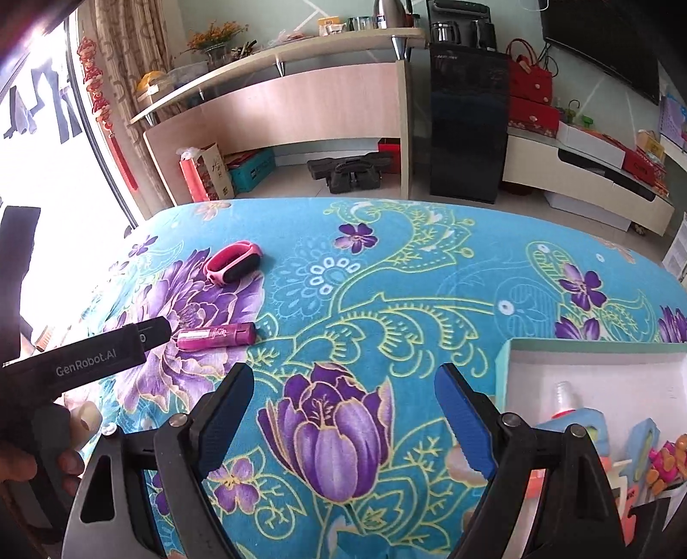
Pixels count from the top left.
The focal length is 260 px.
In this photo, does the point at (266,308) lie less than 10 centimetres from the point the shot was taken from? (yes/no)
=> No
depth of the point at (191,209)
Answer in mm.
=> 393
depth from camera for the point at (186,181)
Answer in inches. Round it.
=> 45
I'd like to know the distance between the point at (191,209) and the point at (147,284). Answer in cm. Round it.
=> 18
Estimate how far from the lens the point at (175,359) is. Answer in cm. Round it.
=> 20
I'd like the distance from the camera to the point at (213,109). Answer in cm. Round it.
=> 114
